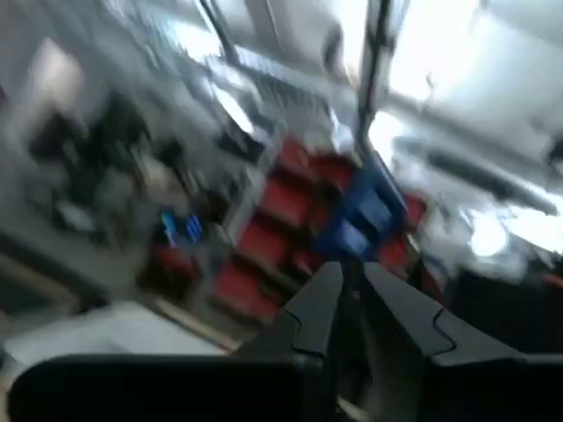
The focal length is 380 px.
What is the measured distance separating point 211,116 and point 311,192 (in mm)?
1651

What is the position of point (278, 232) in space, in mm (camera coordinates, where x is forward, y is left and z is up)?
(2560, 13, -146)

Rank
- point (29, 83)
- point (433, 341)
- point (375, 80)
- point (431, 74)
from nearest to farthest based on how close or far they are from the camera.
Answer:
point (433, 341)
point (431, 74)
point (375, 80)
point (29, 83)

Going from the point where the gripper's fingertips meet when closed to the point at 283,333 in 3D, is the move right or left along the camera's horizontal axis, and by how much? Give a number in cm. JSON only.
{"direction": "left", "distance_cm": 1.9}

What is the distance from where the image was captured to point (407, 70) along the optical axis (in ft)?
9.085

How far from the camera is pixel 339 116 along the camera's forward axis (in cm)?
340.1

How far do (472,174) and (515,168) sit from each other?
365 mm

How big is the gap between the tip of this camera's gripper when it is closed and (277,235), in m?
2.455

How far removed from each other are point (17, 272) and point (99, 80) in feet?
6.499

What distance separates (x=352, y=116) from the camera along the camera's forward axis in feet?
11.077

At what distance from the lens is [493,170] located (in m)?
3.152

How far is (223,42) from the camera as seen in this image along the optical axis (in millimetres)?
3498

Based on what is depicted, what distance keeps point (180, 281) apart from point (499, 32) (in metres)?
2.961

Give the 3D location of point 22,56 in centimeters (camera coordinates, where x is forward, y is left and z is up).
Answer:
(333.4, 213.2, 127.8)

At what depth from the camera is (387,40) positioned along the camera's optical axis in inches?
102.36

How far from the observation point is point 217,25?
11.053ft

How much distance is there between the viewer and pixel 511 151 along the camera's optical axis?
10.096 feet

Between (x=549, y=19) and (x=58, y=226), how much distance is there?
13.259ft

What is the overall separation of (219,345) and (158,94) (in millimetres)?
3438

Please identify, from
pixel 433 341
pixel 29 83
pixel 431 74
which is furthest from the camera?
pixel 29 83

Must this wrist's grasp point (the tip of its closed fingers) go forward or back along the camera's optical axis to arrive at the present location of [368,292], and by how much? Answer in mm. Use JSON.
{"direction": "back", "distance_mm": 21}

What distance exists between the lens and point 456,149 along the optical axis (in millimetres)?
3219

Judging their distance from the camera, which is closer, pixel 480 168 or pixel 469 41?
pixel 469 41

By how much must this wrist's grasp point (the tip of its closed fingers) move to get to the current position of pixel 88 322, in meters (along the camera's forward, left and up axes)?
(0.511, 0.321, -0.156)

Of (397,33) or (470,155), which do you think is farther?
(470,155)

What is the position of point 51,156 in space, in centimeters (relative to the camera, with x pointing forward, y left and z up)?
(357.6, 205.2, 48.7)

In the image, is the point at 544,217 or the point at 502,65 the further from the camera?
the point at 544,217
